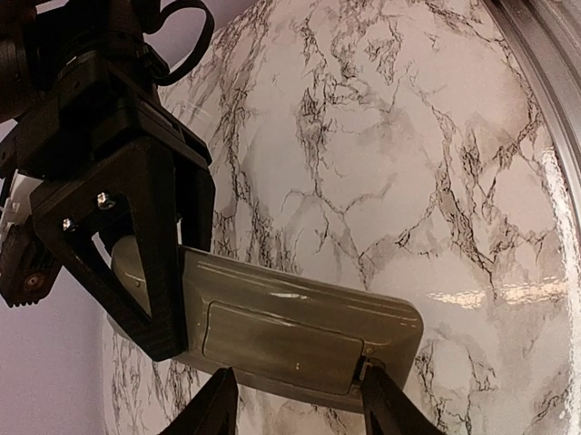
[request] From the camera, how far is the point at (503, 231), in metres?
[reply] Close to 0.17 metres.
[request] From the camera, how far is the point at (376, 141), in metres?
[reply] Close to 0.25 metres.
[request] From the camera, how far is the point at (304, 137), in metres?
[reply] Close to 0.30 metres.
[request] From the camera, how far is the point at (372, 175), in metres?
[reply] Close to 0.25 metres.
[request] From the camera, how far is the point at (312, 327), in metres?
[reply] Close to 0.10 metres.
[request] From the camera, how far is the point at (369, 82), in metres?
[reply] Close to 0.27 metres.
